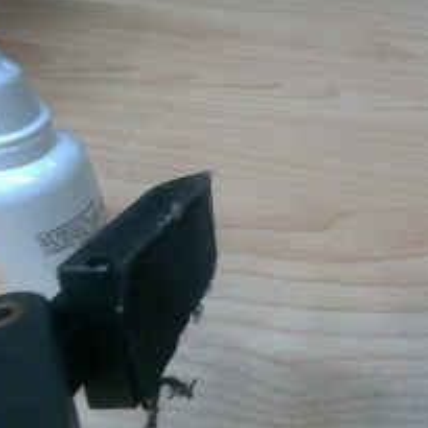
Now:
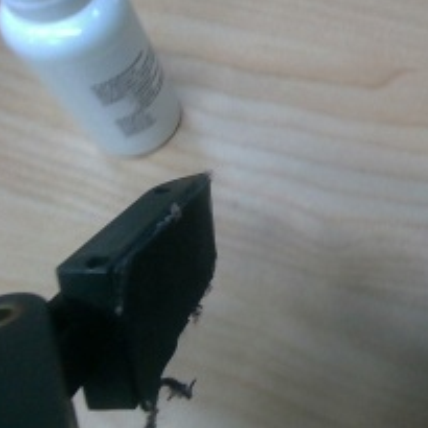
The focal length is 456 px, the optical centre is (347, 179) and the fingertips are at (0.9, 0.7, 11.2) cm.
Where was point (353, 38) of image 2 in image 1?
[295, 190]
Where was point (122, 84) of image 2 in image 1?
[69, 232]
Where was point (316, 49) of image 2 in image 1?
[260, 201]
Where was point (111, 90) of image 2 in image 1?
[57, 239]
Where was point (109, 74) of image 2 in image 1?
[57, 222]
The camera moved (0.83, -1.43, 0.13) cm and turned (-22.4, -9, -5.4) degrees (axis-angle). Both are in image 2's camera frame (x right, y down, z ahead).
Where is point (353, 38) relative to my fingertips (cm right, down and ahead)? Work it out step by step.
Match in image 1: (295, 190)
Lens distortion: small
With the camera's turn undone = (295, 190) rotated by (22.4, 9, 5.4) degrees = (375, 2)
Shift in y = 2 - 38 = -36 px
Pixels from centre = 2 - 179 = -177 px
Depth = (focal length * move down - pixels from centre * move ahead) / shift = (456 * (-1.43) - (-177) * 0.13) / (-36) = (-652.08 - (-23.01)) / (-36) = -629.07 / (-36) = 17.5 cm
Right of the camera = (x - centre x) * depth / focal length = (353 - 347) * 17.5 / 456 = 0.2 cm
Down from the camera = (y - centre y) * depth / focal length = (38 - 179) * 17.5 / 456 = -5.4 cm
Offset = (right, down, depth) - fingertips = (0.2, -5.4, 17.5) - (0.9, 0.7, 11.2) = (-0.7, -6.1, 6.3) cm
Is that point where the fingertips would close? no
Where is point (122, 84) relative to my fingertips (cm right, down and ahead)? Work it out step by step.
Match in image 1: (69, 232)
Lens distortion: small
With the camera's turn undone = (69, 232) rotated by (22.4, 9, 5.4) degrees = (156, 30)
Shift in y = 30 - 84 = -54 px
Pixels from centre = 30 - 179 = -149 px
Depth = (focal length * move down - pixels from centre * move ahead) / shift = (456 * (-1.43) - (-149) * 0.13) / (-54) = (-652.08 - (-19.37)) / (-54) = -632.71 / (-54) = 11.7 cm
Right of the camera = (x - centre x) * depth / focal length = (122 - 347) * 11.7 / 456 = -5.8 cm
Down from the camera = (y - centre y) * depth / focal length = (84 - 179) * 11.7 / 456 = -2.4 cm
Offset = (right, down, depth) - fingertips = (-5.8, -2.4, 11.7) - (0.9, 0.7, 11.2) = (-6.7, -3.1, 0.5) cm
Is that point where the fingertips would close? no
